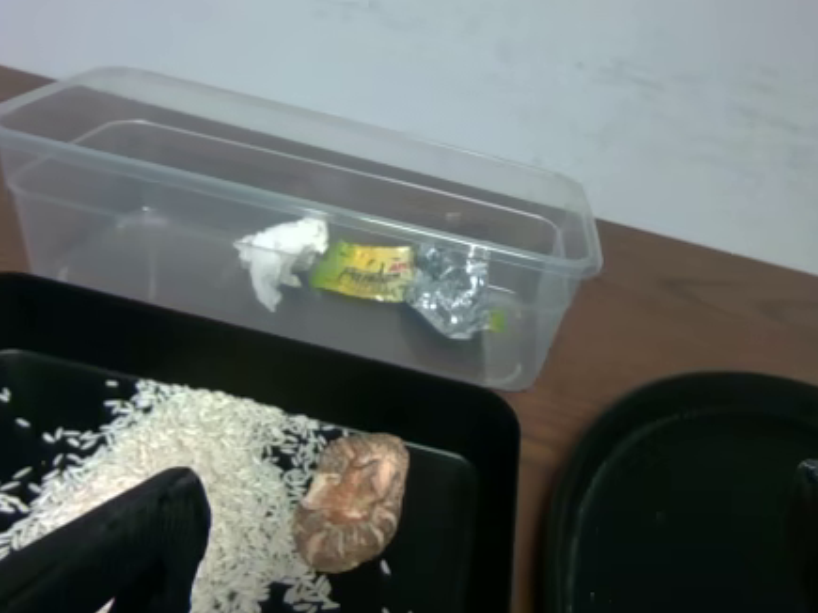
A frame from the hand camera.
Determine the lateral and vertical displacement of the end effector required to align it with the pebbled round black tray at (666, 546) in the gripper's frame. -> In the tool frame, pointing the fingers straight at the pebbled round black tray at (666, 546) calls for a shift of 84 millimeters right and 176 millimeters down.
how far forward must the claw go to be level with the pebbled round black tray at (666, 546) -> Measured along the approach axis, the fingertips are short of the pebbled round black tray at (666, 546) by 140 millimeters.
